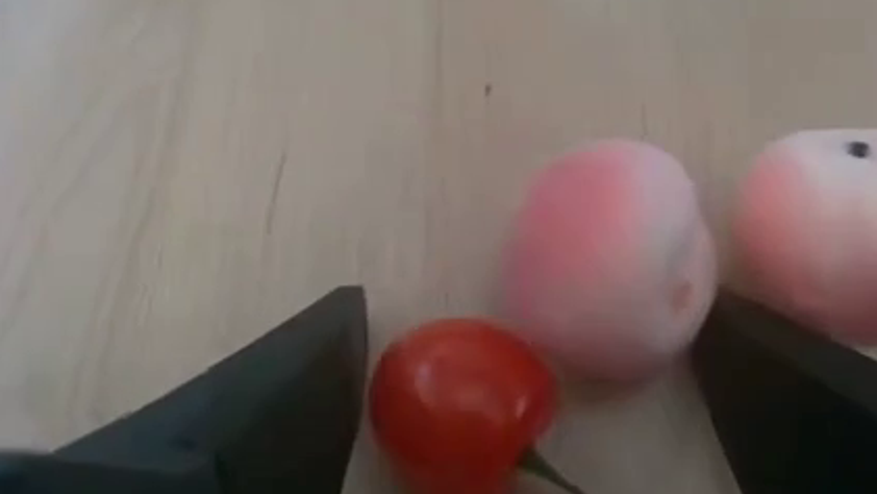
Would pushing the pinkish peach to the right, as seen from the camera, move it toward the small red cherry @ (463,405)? no
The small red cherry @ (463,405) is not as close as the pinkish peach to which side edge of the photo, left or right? right
